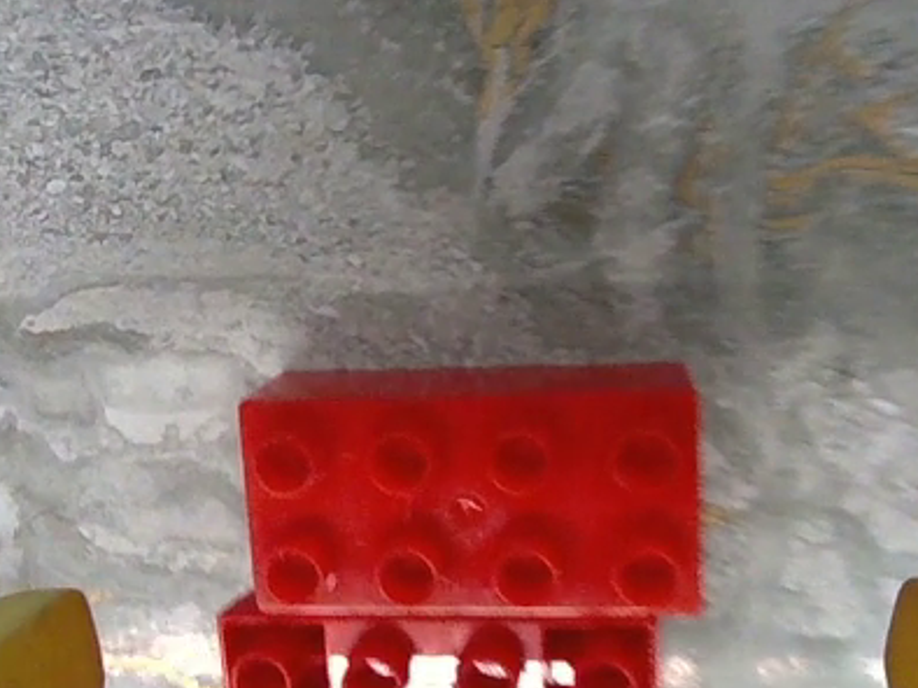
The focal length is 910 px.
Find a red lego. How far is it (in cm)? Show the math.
Pixel: (532, 493)
Endpoints: (247, 497), (696, 488)
Size in the image = sqrt((696 - 247)^2 + (497 - 488)^2) = 449 px
Physical size ≈ 6.1 cm
Distance from the camera = focal length * physical size / size in the image = 910 * 6.1 / 449 = 12.4 cm
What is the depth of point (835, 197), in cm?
13.3
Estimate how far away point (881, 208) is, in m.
0.13
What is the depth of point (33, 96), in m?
0.14
